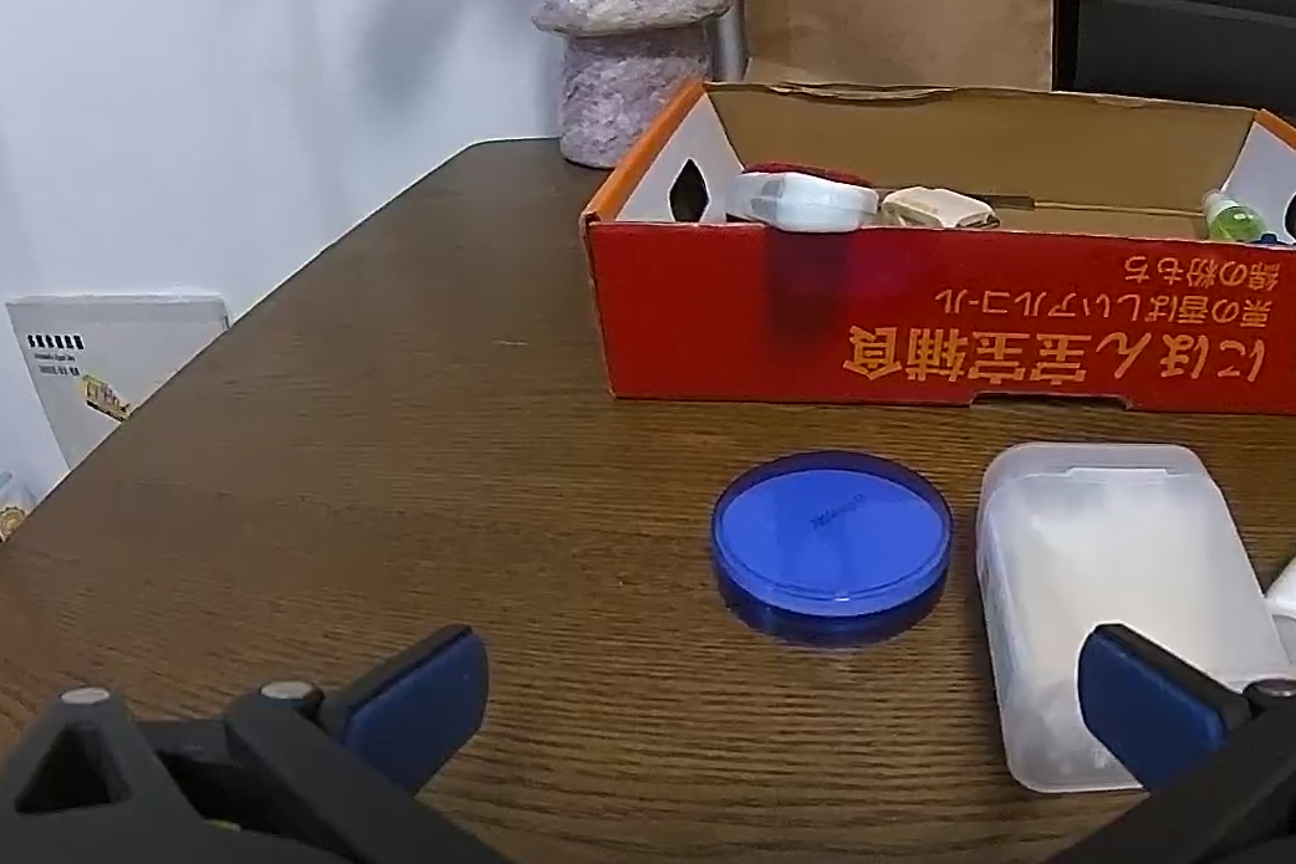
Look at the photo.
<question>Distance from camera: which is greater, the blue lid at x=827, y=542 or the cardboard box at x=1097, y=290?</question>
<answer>The cardboard box.</answer>
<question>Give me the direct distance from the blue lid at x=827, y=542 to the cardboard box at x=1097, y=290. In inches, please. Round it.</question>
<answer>~5 in.</answer>
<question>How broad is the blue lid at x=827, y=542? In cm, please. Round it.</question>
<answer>~7 cm.</answer>
